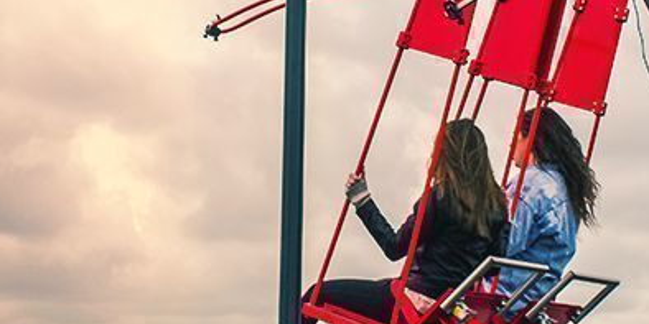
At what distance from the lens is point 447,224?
22.4 ft

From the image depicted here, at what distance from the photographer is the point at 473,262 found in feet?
22.5

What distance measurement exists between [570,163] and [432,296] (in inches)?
39.3

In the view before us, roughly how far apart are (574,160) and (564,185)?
0.48 feet

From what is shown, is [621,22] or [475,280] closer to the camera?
[475,280]

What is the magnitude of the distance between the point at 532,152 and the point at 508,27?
2.19 ft

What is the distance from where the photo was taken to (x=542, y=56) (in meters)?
7.18

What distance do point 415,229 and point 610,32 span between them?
1.99m

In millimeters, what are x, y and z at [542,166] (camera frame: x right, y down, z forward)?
(1099, 25, 6999)

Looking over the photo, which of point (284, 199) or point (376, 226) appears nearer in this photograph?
point (284, 199)

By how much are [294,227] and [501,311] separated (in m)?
2.12

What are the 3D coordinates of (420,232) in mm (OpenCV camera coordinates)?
(462, 338, 6681)

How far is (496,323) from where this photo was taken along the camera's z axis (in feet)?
21.0

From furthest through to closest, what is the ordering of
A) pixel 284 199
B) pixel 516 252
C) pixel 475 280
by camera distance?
pixel 516 252
pixel 475 280
pixel 284 199

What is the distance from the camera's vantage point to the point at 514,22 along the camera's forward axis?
7.19 meters

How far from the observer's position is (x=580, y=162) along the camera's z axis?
707 centimetres

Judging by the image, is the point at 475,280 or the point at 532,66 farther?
the point at 532,66

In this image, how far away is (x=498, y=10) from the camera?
7.08 meters

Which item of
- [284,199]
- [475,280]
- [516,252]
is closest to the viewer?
[284,199]

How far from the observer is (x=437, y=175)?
674 centimetres

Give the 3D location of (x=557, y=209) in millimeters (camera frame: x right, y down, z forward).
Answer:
(1160, 238, 6929)

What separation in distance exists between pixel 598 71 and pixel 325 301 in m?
2.01

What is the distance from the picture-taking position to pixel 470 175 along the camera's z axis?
22.4 feet
